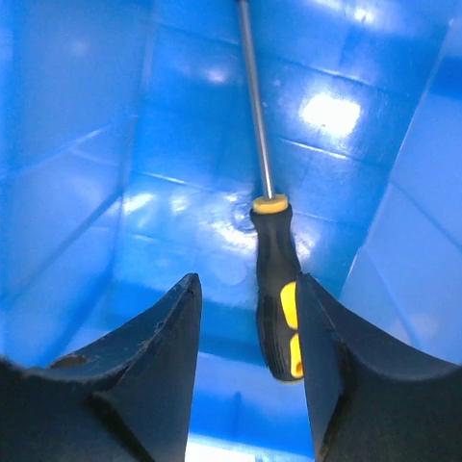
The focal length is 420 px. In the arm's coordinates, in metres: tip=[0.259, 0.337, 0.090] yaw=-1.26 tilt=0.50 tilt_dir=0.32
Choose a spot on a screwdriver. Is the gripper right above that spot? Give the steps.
Screwdriver: pixel (271, 214)
Spot straight below the gripper: (253, 227)
Error right in the image ≈ 0.008 m
Error up in the image ≈ 0.007 m
Image right, in the arm's axes = (cos(yaw), sin(yaw)) = (cos(-1.26), sin(-1.26)) = (0.306, -0.952)
Image up, in the arm's axes = (-sin(yaw), cos(yaw)) = (0.952, 0.306)
Move = error right * image right + error up * image up = 0.008 * (0.306, -0.952) + 0.007 * (0.952, 0.306) = (0.009, -0.005) m
Goal = tip + move = (0.259, 0.337) + (0.009, -0.005) = (0.268, 0.332) m
Distance to move = sqrt(0.009^2 + (-0.005)^2) = 0.010 m
Lined up (within 0.02 m)? 0.010 < 0.02, so yes
